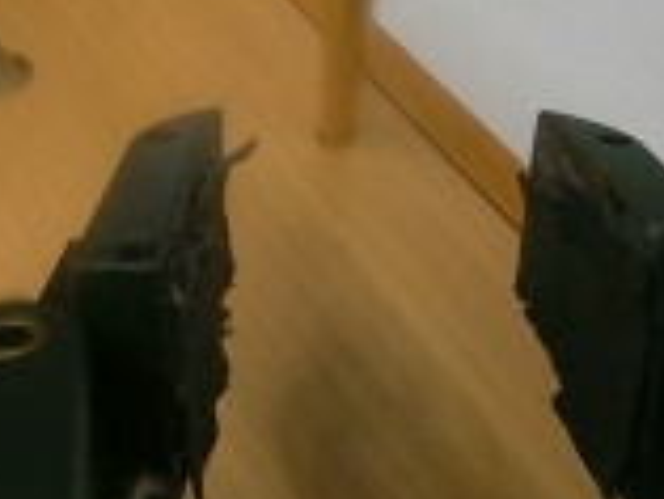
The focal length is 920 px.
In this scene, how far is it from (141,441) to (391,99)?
93mm

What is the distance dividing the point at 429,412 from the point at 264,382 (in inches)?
0.91

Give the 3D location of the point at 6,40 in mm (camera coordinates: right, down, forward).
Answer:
(-58, -37, 159)

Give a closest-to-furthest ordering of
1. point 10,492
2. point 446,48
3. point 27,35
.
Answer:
point 10,492 < point 27,35 < point 446,48

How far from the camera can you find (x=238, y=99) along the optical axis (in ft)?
0.504

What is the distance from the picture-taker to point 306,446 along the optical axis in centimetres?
12.8

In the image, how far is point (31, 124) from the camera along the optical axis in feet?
0.492

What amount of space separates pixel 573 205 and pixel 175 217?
36mm

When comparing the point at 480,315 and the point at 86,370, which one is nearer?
the point at 86,370

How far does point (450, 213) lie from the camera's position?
0.476 feet

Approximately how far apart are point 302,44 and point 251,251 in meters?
0.042

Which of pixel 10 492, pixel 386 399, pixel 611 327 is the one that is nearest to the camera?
pixel 10 492

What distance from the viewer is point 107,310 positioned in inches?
2.81

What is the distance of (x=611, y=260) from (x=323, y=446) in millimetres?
60

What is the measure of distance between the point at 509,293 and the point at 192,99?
0.061 meters

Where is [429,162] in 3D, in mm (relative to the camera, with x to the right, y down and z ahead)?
(16, -14, 149)

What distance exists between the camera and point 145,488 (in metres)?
0.074

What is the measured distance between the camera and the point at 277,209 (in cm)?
14.4

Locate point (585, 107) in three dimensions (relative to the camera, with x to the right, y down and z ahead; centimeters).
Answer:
(4.9, -2.8, 17.9)

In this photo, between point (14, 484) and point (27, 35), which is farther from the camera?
point (27, 35)

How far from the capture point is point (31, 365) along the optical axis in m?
0.066

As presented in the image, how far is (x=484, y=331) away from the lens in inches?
5.36

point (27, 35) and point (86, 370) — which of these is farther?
point (27, 35)
